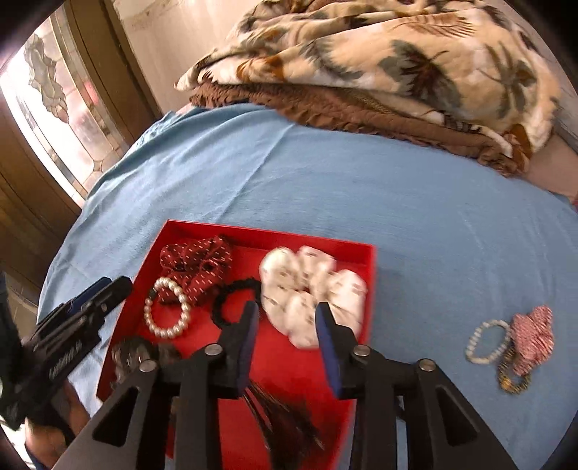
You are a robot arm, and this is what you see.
**What distance separates point (x=375, y=306) from the camera?**
18.9 centimeters.

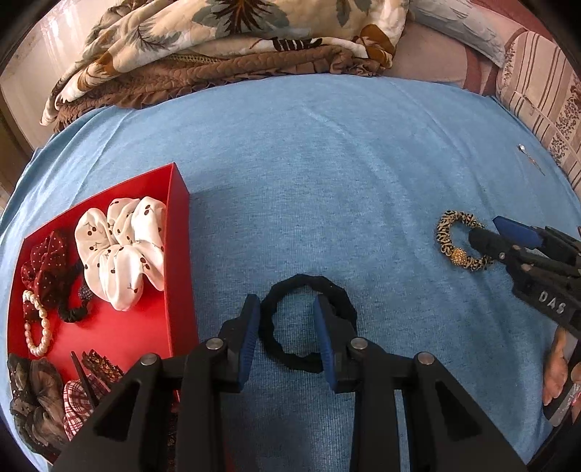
**What distance separates point (x=169, y=341) from the camera?**
8.1 centimeters.

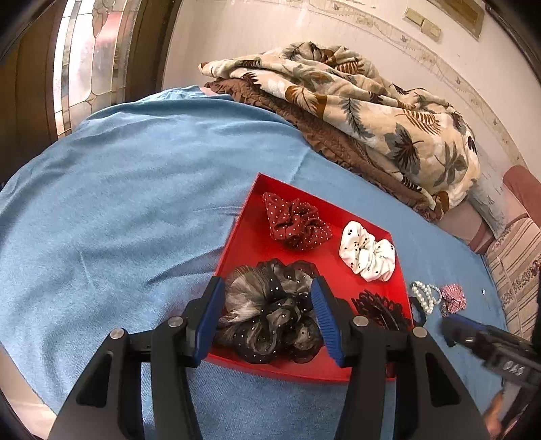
**What distance separates point (x=396, y=140) from the camera?**
42.6 centimeters.

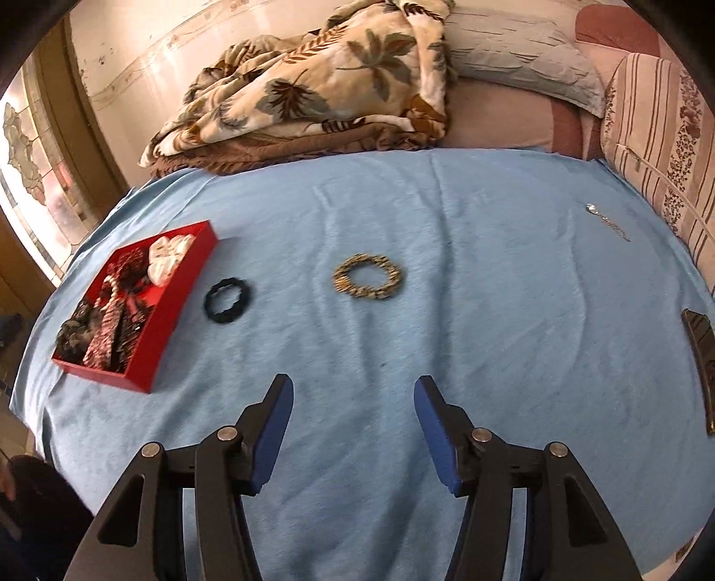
**What distance separates point (x=493, y=390) from the camera?**
16.3 centimeters.

